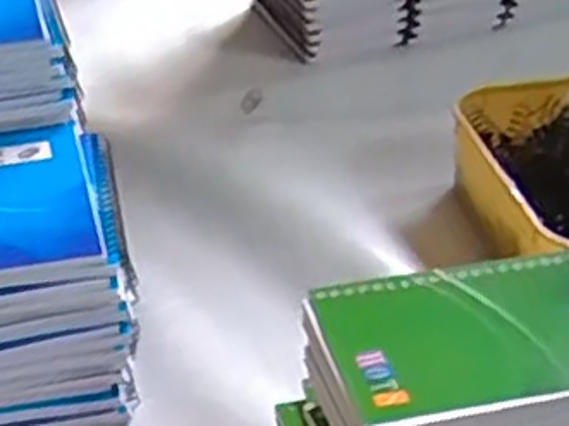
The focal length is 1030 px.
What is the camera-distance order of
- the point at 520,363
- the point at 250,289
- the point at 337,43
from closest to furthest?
1. the point at 520,363
2. the point at 250,289
3. the point at 337,43

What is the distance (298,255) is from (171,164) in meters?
0.16

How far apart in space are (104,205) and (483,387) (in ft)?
0.78

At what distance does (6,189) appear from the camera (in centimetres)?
55.8

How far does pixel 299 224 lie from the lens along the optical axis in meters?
0.71

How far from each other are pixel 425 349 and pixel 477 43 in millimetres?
600

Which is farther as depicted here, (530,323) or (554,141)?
(554,141)

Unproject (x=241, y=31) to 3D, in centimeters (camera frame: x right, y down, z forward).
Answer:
(-4.1, -16.8, 96.6)

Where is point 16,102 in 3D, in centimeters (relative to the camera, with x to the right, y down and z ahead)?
(-15.9, -6.7, 60.1)

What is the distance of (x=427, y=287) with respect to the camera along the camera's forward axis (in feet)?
1.49

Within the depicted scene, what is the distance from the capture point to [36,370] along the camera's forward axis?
546mm

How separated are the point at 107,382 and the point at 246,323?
10.1 cm

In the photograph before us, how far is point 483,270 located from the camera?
468 millimetres

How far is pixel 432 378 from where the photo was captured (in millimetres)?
416

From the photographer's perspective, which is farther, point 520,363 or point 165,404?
point 165,404

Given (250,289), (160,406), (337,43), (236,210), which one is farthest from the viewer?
(337,43)

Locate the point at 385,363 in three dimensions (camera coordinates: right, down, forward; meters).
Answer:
(0.040, 0.061, 0.419)

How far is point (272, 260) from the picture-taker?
2.220ft

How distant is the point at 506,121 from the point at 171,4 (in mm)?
406

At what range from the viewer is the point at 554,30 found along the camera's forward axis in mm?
1005

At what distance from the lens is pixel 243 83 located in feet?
2.93

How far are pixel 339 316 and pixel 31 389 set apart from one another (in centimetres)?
20.5

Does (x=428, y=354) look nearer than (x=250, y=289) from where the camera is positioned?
Yes
